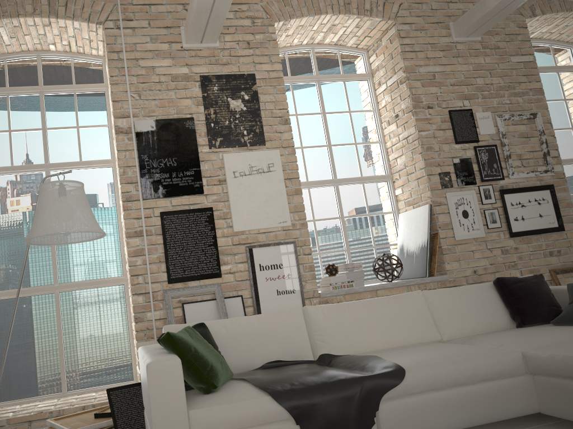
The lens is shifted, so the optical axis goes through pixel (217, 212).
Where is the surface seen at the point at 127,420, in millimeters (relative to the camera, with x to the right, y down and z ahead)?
(-637, 1479, 3534)

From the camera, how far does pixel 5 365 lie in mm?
4840

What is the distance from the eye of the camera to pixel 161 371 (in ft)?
7.94

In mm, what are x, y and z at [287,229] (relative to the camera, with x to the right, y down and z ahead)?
(693, 177, 4925)

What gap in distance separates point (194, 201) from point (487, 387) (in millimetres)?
2877

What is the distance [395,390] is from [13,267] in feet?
12.6

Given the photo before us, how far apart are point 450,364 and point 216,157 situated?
2.89m

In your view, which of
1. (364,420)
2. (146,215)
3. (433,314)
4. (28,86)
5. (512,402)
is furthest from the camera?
(28,86)

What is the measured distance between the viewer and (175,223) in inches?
185

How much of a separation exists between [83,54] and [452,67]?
4166 millimetres

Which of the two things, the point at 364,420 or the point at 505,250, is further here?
the point at 505,250

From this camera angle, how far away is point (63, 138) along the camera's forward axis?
5.37 m

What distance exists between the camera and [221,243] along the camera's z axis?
15.6 ft

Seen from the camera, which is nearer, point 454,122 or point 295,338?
point 295,338

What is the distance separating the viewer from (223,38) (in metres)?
5.19

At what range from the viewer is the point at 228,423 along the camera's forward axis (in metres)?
2.43

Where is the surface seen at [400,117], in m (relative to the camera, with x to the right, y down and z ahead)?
(2.09, -1.08, 5.71)

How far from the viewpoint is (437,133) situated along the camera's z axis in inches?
215

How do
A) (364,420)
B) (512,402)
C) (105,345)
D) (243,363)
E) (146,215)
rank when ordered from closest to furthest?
(364,420), (512,402), (243,363), (146,215), (105,345)

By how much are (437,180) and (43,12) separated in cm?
439

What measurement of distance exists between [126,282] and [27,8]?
2872 mm

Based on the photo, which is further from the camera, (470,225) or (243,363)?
(470,225)

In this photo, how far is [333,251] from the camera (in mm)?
5709
